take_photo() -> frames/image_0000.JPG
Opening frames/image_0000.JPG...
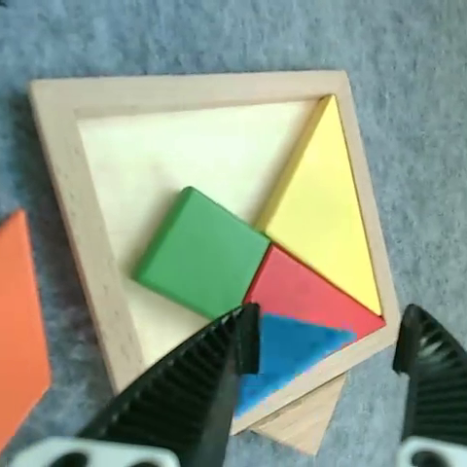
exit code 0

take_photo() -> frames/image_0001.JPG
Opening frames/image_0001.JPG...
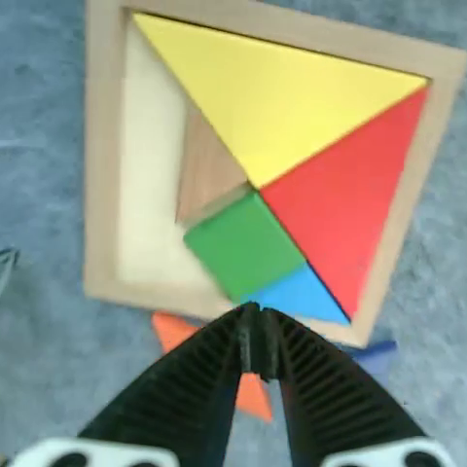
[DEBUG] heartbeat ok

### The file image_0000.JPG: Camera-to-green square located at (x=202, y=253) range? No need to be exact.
14 cm

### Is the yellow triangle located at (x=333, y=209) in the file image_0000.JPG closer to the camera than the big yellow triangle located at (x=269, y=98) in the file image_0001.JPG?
nope

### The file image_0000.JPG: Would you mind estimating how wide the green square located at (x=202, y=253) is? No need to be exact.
4 cm

